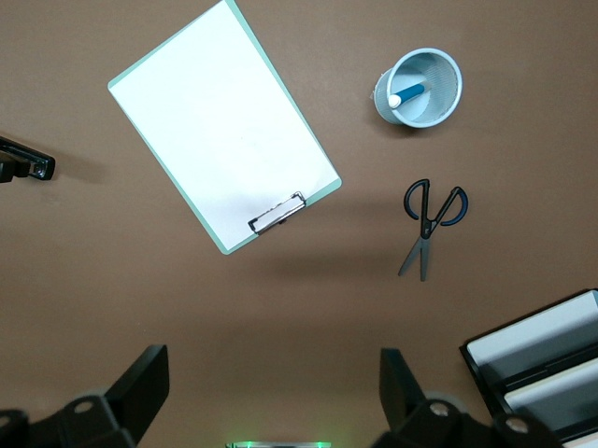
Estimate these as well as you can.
Relative to the camera, the spot at (53, 263) sits at a depth of 0.59 m.
Between the spot at (409, 33) and the spot at (387, 301), the one that comes first in depth is the spot at (409, 33).
Along the camera's viewing axis, the spot at (27, 203) is 0.57 m out.
Judging by eye, the spot at (63, 162) is 0.56 m from the camera.
